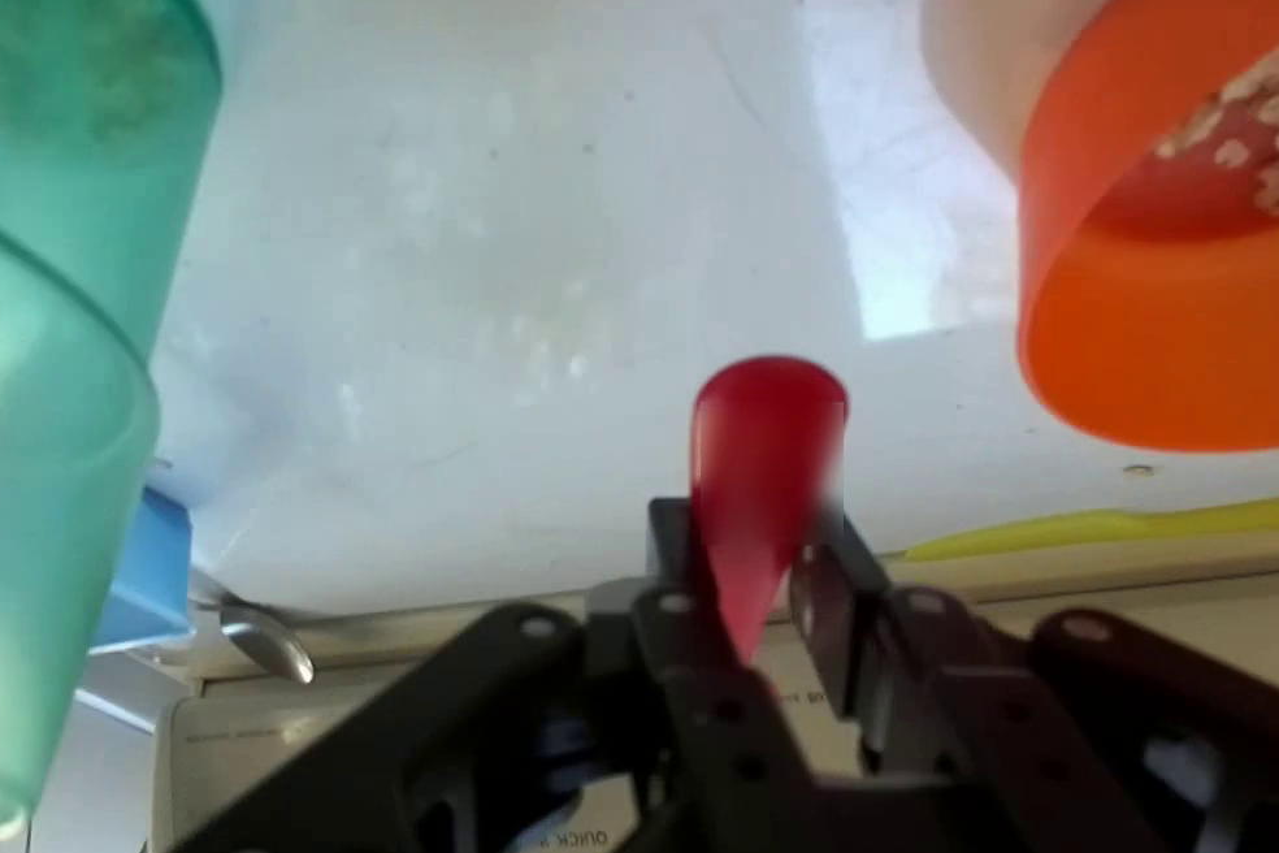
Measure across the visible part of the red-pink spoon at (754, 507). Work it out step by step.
Real size ≈ 2.0 cm
Edge pixels: (690, 496), (813, 518)
Size in the image = sqrt((813 - 690)^2 + (518 - 496)^2) = 125 px
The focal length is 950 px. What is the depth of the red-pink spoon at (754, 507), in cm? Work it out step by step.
Distance = focal length * real size / size in the image = 950 * 2.0 / 125 = 15.2 cm
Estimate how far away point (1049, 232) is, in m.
0.164
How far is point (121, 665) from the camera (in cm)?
48.5
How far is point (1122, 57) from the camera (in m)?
0.154
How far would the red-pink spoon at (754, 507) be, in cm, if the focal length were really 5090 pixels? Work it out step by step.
Distance = focal length * real size / size in the image = 5090 * 2.0 / 125 = 81.4 cm
